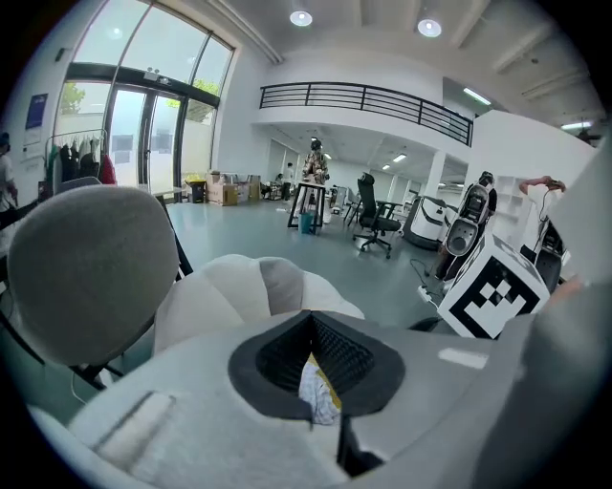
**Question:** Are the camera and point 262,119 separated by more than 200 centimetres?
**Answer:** Yep

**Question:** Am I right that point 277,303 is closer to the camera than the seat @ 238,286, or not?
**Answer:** Nope

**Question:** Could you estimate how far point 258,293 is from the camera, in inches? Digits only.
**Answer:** 20.3

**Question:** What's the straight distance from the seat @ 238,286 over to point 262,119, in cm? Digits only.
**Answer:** 452.9

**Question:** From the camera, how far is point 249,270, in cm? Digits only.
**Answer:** 52.4

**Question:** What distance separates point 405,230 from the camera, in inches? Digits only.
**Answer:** 107.9

